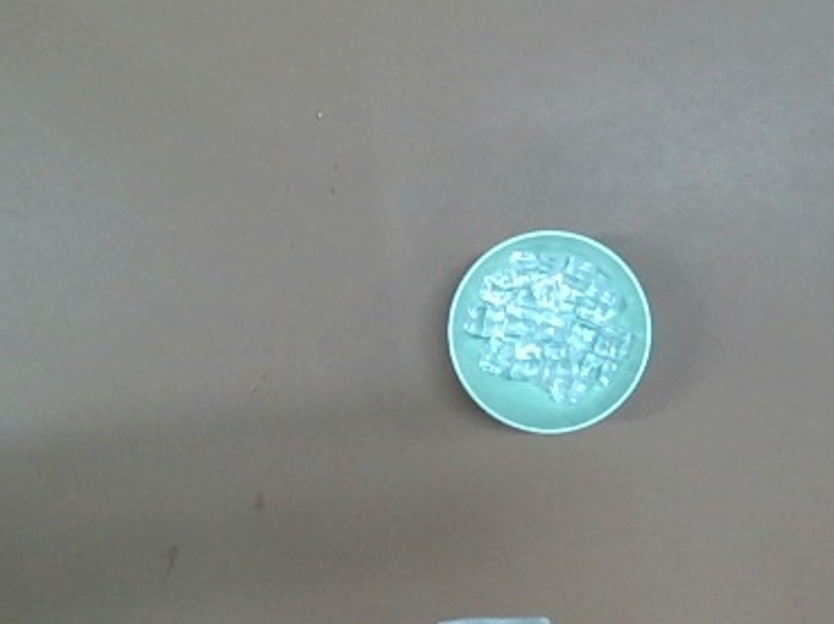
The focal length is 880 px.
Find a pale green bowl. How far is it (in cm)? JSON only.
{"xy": [518, 403], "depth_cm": 60.3}
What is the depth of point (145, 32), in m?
0.60
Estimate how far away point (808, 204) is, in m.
0.62
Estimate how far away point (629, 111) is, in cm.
60.8
